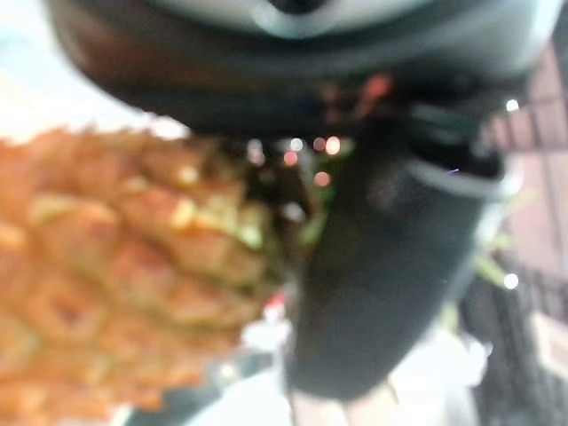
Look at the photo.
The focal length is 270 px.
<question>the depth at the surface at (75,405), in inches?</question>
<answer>3.0 in.</answer>
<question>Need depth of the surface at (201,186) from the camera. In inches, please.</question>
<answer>3.0 in.</answer>
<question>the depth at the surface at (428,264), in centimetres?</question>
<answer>5.4 cm.</answer>
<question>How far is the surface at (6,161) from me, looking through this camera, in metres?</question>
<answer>0.071 m.</answer>
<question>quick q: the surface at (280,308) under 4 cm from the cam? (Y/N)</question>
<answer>N.</answer>
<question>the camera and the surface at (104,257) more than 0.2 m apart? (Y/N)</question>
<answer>N.</answer>
